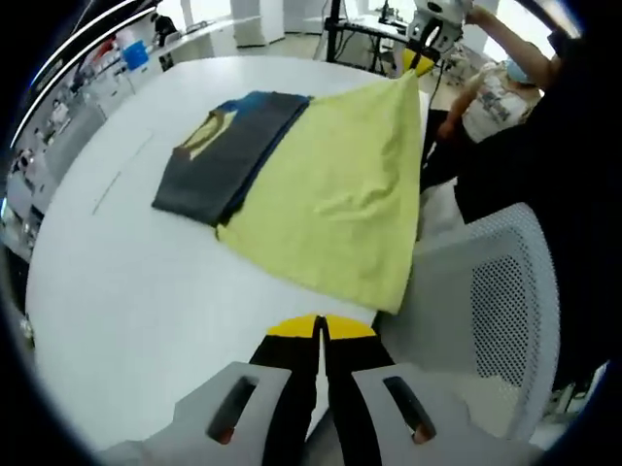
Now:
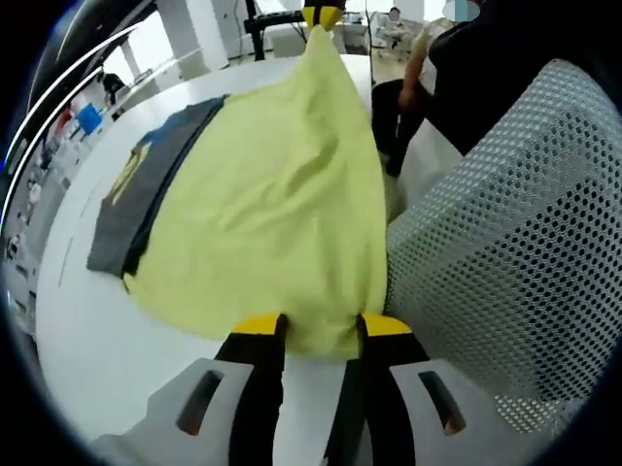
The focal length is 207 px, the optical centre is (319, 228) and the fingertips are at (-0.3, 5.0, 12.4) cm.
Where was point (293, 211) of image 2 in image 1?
[364, 218]
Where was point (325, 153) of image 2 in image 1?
[389, 188]
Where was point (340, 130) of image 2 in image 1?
[402, 174]
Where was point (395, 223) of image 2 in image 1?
[419, 244]
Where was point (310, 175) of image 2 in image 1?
[378, 197]
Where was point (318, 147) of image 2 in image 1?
[386, 183]
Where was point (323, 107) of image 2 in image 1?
[395, 152]
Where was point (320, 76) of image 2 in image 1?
[400, 124]
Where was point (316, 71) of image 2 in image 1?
[399, 118]
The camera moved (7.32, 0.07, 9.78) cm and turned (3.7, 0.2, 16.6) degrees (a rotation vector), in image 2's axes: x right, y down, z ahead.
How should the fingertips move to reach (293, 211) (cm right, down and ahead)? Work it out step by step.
Match in image 1: (364, 218)
Lens distortion: small
With the camera's turn undone = (364, 218) rotated by (-3.7, -0.2, -16.6) degrees = (360, 219)
Parallax in x = 360 - 293 = 67 px
Pixels from centre = 360 - 319 = 41 px
Depth = (focal length * move right - pixels from centre * move ahead) / parallax = (207 * 7.32 - 41 * 9.78) / 67 = (1515.24 - 400.98) / 67 = 1114.26 / 67 = 16.6 cm
Right of the camera = (x - centre x) * depth / focal length = (293 - 319) * 16.6 / 207 = -2.1 cm
Down from the camera = (y - centre y) * depth / focal length = (211 - 228) * 16.6 / 207 = -1.4 cm
From the fingertips = (right, down, depth) - fingertips = (-2.1, -1.4, 16.6) - (-0.3, 5.0, 12.4) = (-1.8, -6.4, 4.2) cm
Between the fingers? no
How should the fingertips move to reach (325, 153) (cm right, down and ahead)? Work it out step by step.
Match in image 1: (389, 188)
Lens distortion: too large to triangulate
Depth by eye ≈ 18.1 cm
Right of the camera ≈ 0.5 cm
Down from the camera ≈ -6.9 cm
From the fingertips = (right, down, depth) - fingertips = (0.5, -6.9, 18.1) - (-0.3, 5.0, 12.4) = (0.8, -11.9, 5.7) cm
Between the fingers? no
